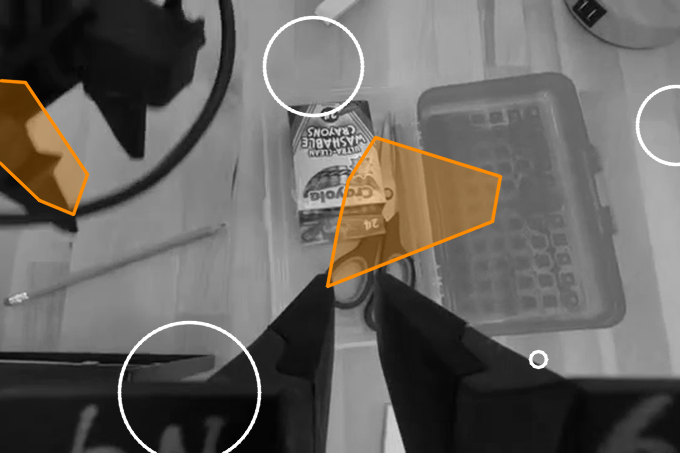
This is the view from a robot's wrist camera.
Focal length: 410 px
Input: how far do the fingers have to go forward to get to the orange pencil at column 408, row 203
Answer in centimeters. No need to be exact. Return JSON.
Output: {"result_cm": 24}
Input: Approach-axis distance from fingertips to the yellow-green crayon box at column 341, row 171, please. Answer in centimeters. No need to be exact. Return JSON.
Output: {"result_cm": 23}
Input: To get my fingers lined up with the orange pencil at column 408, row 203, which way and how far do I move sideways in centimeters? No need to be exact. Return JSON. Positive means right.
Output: {"right_cm": 7}
